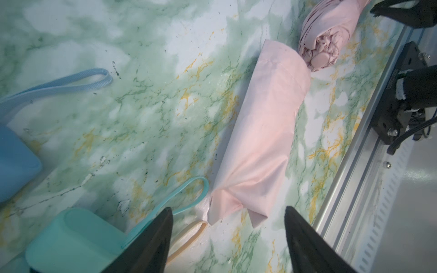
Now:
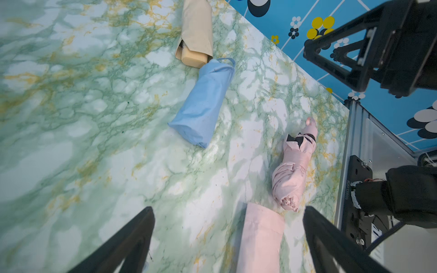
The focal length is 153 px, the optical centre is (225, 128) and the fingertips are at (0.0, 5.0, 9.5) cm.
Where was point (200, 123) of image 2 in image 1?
out of view
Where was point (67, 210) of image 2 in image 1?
out of view
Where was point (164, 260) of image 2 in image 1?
[138, 83]
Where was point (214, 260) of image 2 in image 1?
[211, 103]
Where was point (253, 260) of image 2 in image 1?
[265, 100]
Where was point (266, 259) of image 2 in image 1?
[282, 107]
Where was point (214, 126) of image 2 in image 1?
out of view
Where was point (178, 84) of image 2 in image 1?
out of view
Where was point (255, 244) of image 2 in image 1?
[270, 84]
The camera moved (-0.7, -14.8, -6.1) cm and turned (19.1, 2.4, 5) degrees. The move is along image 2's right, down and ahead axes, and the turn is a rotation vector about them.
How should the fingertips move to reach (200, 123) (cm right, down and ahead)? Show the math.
Same point in image 1: out of view, so can't triangulate
Depth ~ 24.4 cm
Right of the camera = (x - centre x) * depth / focal length = (200 - 225) * 24.4 / 153 = -4.0 cm
Down from the camera = (y - centre y) * depth / focal length = (123 - 128) * 24.4 / 153 = -0.8 cm
From the fingertips = (right, down, depth) - fingertips = (-4.0, -0.8, 24.4) - (0.0, 5.0, 9.5) = (-4.0, -5.8, 14.9) cm
Between the fingers? no
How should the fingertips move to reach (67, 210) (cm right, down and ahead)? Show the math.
Same point in image 1: out of view, so can't triangulate
Depth ~ 18.7 cm
Right of the camera ~ -19.3 cm
Down from the camera ~ 9.4 cm
From the fingertips = (right, down, depth) - fingertips = (-19.3, 9.4, 18.7) - (0.0, 5.0, 9.5) = (-19.3, 4.4, 9.2) cm
Between the fingers? no
